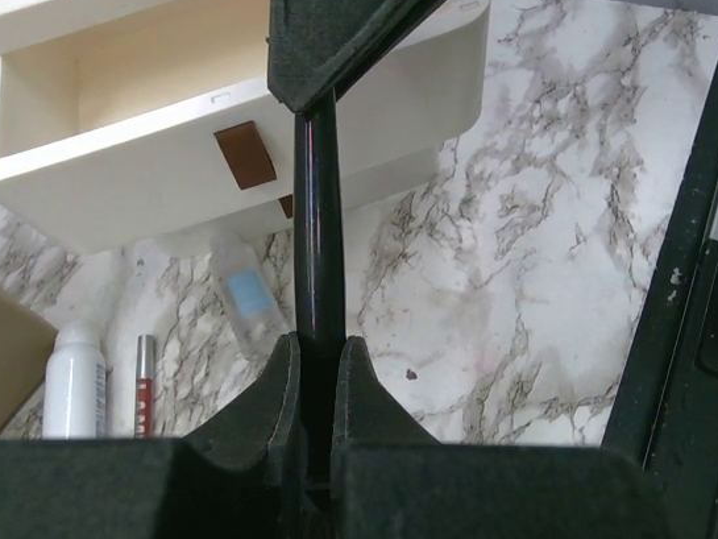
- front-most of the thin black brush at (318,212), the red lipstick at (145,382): the thin black brush
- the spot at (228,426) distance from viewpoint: 8.3 centimetres
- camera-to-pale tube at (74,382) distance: 39.4 centimetres
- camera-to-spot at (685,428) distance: 35.1 centimetres
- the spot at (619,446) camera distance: 35.2 centimetres
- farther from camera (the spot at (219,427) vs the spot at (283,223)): the spot at (283,223)
